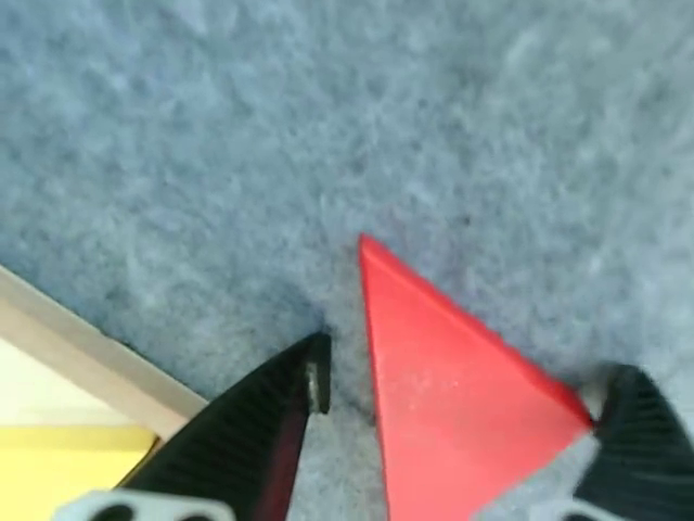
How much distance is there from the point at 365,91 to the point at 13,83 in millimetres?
65

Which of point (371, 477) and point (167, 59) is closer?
point (167, 59)

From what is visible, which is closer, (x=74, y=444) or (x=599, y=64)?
(x=599, y=64)

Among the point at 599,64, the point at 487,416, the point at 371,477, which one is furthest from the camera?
the point at 371,477

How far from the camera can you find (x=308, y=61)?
8.5 cm

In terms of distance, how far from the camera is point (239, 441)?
88 mm

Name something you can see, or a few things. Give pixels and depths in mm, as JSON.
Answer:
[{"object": "red triangle", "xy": [457, 403], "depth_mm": 106}]

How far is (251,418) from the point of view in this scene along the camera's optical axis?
0.093 metres

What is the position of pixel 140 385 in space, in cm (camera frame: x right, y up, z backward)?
(-5.1, -2.9, -11.5)

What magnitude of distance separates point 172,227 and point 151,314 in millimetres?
24

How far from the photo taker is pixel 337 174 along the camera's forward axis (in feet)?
0.309

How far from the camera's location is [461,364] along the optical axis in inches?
4.03

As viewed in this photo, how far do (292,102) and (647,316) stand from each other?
0.280 feet

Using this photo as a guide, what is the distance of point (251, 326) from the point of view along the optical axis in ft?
0.372

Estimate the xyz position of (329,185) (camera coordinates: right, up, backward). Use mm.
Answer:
(-6, 15, -95)

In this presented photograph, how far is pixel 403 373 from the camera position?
10.5 cm

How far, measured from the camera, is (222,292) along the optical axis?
110 mm
